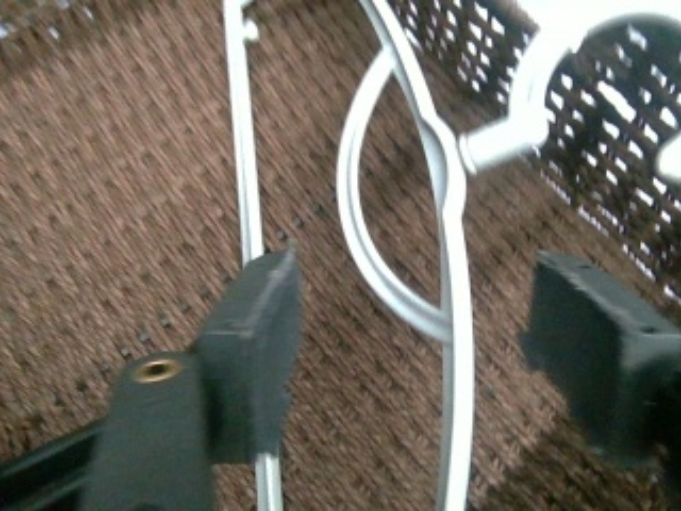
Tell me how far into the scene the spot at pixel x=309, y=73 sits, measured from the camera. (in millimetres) approximately 249mm
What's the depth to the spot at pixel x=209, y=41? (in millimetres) approximately 258mm
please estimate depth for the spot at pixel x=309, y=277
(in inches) approximately 8.6in
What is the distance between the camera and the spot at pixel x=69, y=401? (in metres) approximately 0.207m
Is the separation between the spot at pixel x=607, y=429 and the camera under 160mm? yes
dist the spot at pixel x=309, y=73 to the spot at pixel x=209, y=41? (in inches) approximately 2.3in
